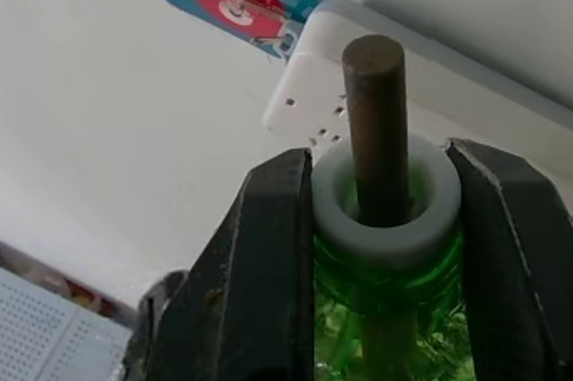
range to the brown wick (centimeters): 7.9
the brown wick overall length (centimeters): 2.5
